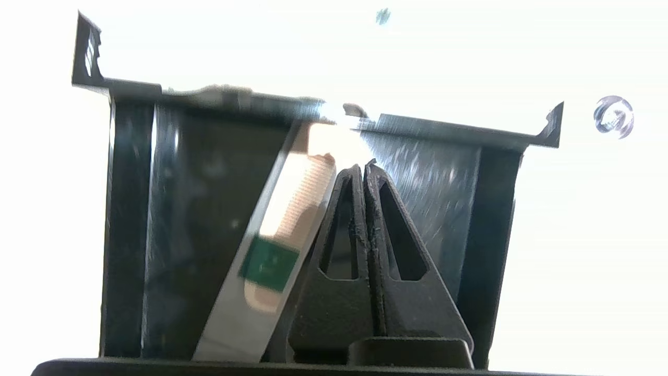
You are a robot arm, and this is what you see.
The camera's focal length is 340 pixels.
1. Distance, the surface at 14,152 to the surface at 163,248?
10 cm
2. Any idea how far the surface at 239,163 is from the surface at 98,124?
9 cm
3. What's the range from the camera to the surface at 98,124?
20 cm
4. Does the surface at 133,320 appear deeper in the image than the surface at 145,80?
yes
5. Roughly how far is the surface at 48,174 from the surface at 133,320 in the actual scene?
10 cm
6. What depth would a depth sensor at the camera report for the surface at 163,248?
20 cm
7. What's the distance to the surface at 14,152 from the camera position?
20 cm
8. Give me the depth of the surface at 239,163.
20 cm
